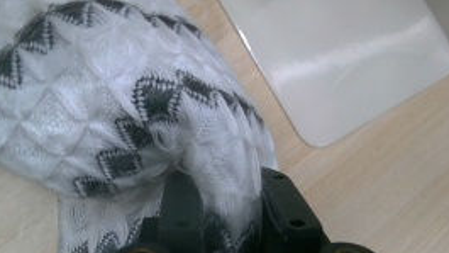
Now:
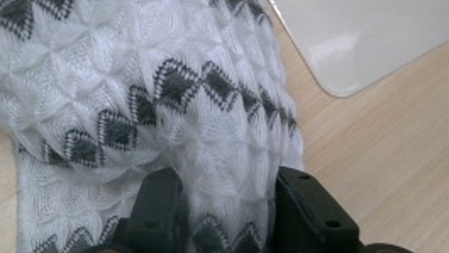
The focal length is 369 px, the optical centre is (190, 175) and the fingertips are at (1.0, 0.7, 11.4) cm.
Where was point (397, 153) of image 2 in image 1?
[372, 200]
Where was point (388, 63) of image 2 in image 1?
[363, 114]
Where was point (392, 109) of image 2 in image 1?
[367, 158]
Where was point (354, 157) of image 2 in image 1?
[332, 204]
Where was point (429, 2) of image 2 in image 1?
[401, 56]
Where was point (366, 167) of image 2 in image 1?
[343, 214]
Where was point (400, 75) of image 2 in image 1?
[375, 126]
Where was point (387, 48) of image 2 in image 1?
[362, 100]
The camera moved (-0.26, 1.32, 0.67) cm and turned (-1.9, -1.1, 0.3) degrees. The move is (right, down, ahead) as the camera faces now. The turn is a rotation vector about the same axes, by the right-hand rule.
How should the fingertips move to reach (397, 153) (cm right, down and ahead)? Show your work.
Same point in image 1: (372, 200)
Lens distortion: small
Corrected for the turn = (372, 200) rotated by (1.9, 1.1, -0.3) degrees = (381, 187)
Parallax in y = 187 - 153 = 34 px
Pixels from centre = 187 - 175 = 12 px
Depth = (focal length × move down - pixels from centre × move ahead) / parallax = (369 × 1.32 - 12 × 0.67) / 34 = (487.08 - 8.04) / 34 = 479.04 / 34 = 14.1 cm
Right of the camera = (x - centre x) × depth / focal length = (397 - 190) × 14.1 / 369 = 7.9 cm
Down from the camera = (y - centre y) × depth / focal length = (153 - 175) × 14.1 / 369 = -0.8 cm
Offset = (right, down, depth) - fingertips = (7.9, -0.8, 14.1) - (1.0, 0.7, 11.4) = (6.9, -1.5, 2.7) cm
Between the fingers? no
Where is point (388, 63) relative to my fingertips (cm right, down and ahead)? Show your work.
Same point in image 1: (363, 114)
Lens distortion: small
Corrected for the turn = (363, 114) rotated by (1.9, 1.1, -0.3) degrees = (372, 100)
Parallax in y = 100 - 63 = 37 px
Pixels from centre = 100 - 175 = -75 px
Depth = (focal length × move down - pixels from centre × move ahead) / parallax = (369 × 1.32 - (-75) × 0.67) / 37 = (487.08 - (-50.25)) / 37 = 537.33 / 37 = 14.5 cm
Right of the camera = (x - centre x) × depth / focal length = (388 - 190) × 14.5 / 369 = 7.8 cm
Down from the camera = (y - centre y) × depth / focal length = (63 - 175) × 14.5 / 369 = -4.4 cm
Offset = (right, down, depth) - fingertips = (7.8, -4.4, 14.5) - (1.0, 0.7, 11.4) = (6.8, -5.1, 3.1) cm
Between the fingers? no
